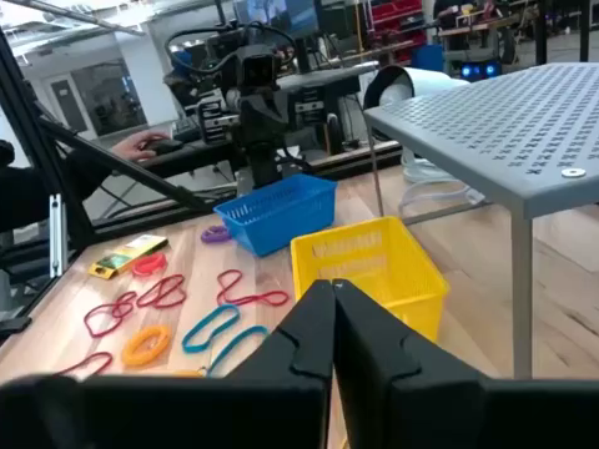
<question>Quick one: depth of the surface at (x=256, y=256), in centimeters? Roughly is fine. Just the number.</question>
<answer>54</answer>
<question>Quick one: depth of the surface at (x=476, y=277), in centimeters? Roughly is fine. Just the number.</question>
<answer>40</answer>
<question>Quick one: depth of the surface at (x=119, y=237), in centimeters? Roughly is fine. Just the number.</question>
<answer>75</answer>
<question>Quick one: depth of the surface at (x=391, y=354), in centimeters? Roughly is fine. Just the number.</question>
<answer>6</answer>
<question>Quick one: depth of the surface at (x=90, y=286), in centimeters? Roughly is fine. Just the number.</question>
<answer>58</answer>
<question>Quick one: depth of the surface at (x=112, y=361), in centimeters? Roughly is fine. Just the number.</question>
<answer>40</answer>
